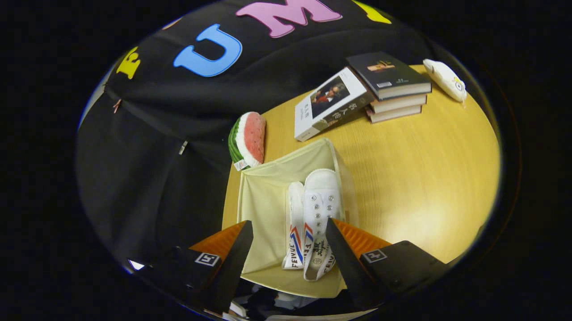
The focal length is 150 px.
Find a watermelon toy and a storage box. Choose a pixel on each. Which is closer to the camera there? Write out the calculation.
Watermelon toy: at (248, 138), depth: about 52.7 cm
Storage box: at (263, 200), depth: about 34.3 cm
Compare the depths: 34.3 < 52.7
Closer: storage box
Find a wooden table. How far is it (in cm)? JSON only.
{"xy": [415, 178], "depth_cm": 23.8}
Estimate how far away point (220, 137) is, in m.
0.973
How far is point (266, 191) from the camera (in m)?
0.360
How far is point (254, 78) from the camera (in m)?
0.589
